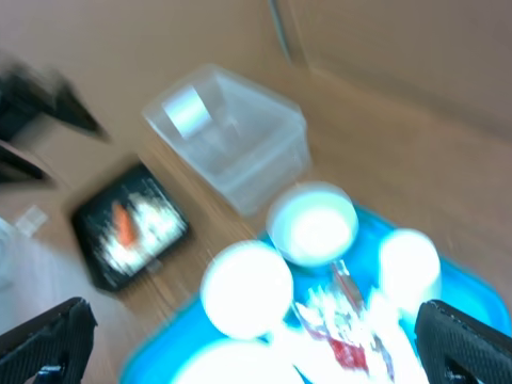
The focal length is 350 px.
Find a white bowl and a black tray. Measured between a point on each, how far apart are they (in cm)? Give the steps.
White bowl: at (313, 223), depth ≈ 51.3 cm
Black tray: at (92, 213), depth ≈ 71.0 cm
Offset across the image ≈ 42.0 cm
Depth offset = 71.0 - 51.3 = 19.7 cm
Total distance = sqrt(offset across the image^2 + depth offset^2) = sqrt(42.0^2 + 19.7^2) = 46.4 cm
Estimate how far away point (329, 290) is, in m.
0.430
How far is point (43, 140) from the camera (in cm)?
74.6
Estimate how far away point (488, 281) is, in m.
0.394
